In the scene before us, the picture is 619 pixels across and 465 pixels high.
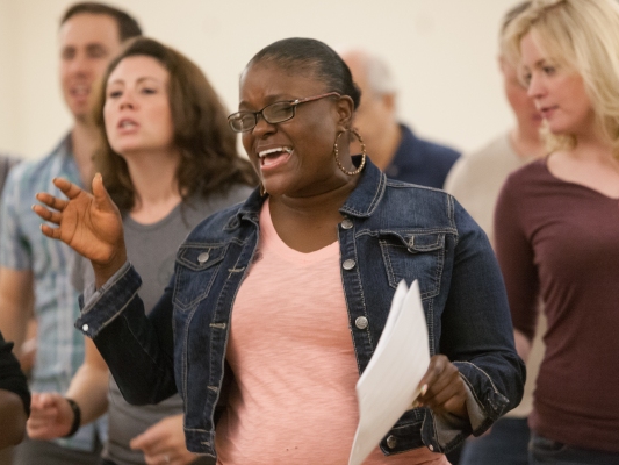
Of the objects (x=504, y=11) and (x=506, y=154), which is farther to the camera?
(x=504, y=11)

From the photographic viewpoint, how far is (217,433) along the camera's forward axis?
11.4ft

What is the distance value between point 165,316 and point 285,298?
0.54 metres

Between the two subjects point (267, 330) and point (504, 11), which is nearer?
point (267, 330)

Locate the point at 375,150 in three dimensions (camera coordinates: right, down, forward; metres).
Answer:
(0.26, -0.32, 7.38)

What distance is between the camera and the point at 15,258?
577cm

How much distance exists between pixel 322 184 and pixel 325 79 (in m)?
0.20

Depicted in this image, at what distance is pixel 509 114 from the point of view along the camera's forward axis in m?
10.8

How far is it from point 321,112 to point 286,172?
0.42ft

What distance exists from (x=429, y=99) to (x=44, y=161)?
5248 mm

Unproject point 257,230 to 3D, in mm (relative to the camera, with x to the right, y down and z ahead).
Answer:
(-97, -3, 3490)

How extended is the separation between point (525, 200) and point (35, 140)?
936cm

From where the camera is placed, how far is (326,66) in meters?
3.38

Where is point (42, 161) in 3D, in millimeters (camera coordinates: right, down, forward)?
(-870, -233, 6119)

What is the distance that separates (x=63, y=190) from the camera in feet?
10.7

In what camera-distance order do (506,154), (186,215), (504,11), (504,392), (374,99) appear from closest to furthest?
(504,392) < (186,215) < (506,154) < (374,99) < (504,11)

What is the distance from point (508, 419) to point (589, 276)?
1.50 m

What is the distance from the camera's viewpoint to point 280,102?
3258mm

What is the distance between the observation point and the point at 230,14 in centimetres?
1181

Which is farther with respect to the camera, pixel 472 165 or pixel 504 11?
pixel 504 11

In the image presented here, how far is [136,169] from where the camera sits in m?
5.00

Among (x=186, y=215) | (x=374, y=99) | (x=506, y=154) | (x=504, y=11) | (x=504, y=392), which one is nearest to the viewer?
(x=504, y=392)

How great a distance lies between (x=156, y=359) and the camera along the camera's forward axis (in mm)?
3592
